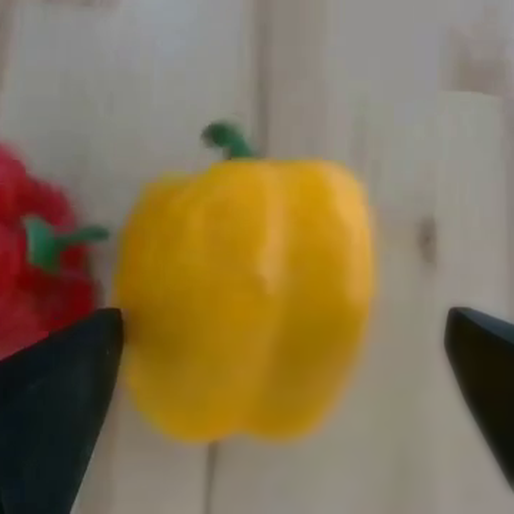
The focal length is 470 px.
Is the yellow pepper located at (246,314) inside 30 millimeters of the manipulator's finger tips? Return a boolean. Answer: true
